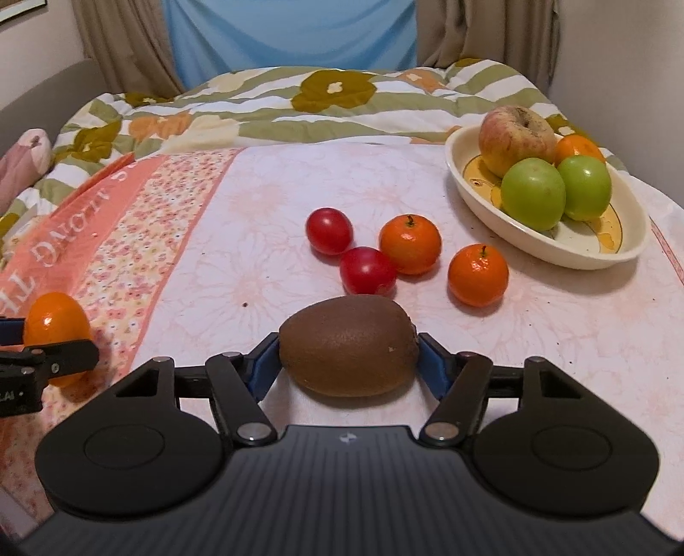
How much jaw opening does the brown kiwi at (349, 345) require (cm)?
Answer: 5.6 cm
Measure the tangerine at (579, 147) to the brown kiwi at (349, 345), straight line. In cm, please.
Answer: 27.9 cm
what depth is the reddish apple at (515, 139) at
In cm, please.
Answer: 21.3 cm
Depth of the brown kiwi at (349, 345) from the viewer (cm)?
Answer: 11.7 cm
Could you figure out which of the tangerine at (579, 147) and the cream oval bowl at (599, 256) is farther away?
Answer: the tangerine
